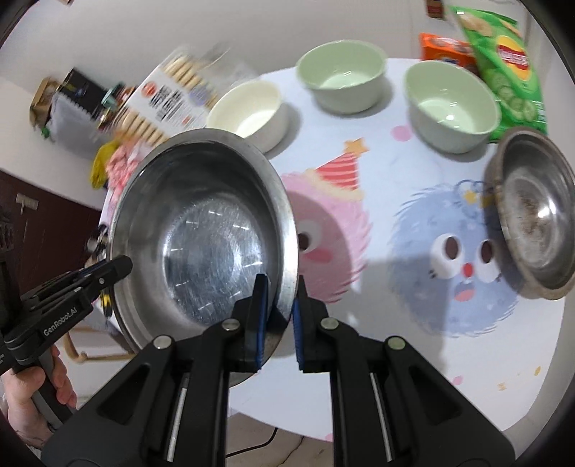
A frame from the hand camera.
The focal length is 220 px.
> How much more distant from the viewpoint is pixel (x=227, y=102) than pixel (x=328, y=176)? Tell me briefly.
Estimated 3.9 cm.
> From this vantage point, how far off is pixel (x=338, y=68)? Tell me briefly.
I'd estimate 25.8 cm.
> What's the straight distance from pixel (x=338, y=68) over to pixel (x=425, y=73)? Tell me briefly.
That's roughly 13.3 cm.
